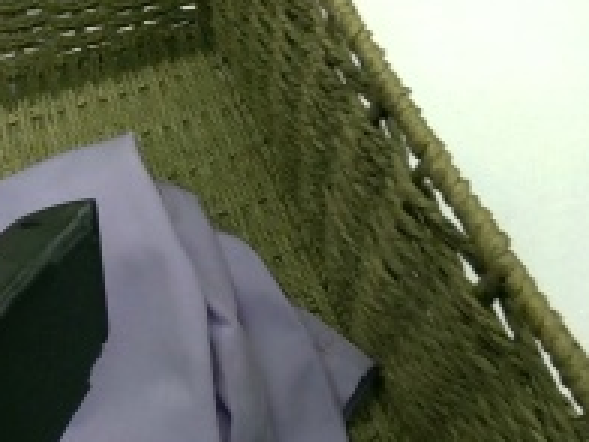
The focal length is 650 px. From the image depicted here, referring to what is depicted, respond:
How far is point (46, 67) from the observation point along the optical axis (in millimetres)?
302

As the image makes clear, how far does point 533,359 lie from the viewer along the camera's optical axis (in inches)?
4.77

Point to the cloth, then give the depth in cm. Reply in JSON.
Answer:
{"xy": [169, 425], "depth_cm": 17.8}

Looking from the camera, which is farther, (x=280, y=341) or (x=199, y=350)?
(x=280, y=341)

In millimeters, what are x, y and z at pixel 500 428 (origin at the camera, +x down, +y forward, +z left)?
(45, 144, -45)

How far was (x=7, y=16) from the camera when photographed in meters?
0.28

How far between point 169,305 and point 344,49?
0.288 feet

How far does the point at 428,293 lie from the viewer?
155mm

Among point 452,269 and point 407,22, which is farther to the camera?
point 407,22

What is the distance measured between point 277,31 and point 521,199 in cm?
13.3

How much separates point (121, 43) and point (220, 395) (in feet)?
0.63

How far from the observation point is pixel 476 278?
14.0 cm

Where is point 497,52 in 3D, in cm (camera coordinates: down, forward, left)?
(-8.6, 32.6, -10.4)

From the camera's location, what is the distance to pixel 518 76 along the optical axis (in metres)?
0.32

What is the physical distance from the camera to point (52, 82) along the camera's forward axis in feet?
0.98

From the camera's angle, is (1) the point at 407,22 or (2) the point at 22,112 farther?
(1) the point at 407,22

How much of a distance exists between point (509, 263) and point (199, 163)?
0.581ft

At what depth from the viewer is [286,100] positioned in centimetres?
22.4
